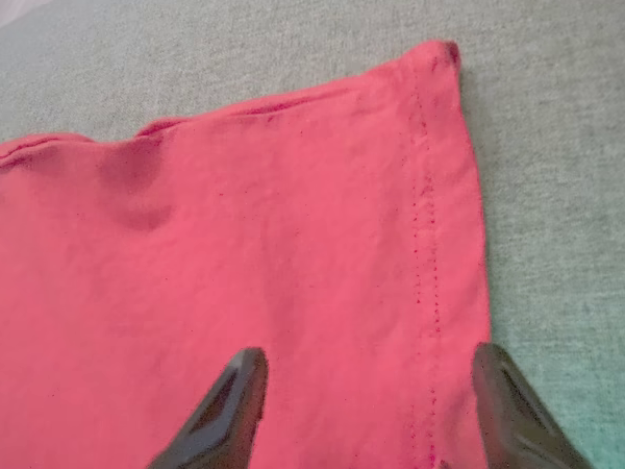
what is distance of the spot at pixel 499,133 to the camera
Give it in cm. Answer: 13.8 centimeters
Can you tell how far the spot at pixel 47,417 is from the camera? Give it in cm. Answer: 15.6 centimeters
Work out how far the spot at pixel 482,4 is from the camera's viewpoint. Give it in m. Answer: 0.166 meters
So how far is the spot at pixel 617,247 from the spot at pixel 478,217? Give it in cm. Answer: 3.2 centimeters
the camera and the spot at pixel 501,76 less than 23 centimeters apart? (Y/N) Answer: Y
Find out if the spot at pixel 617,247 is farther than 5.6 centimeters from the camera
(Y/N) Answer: Y
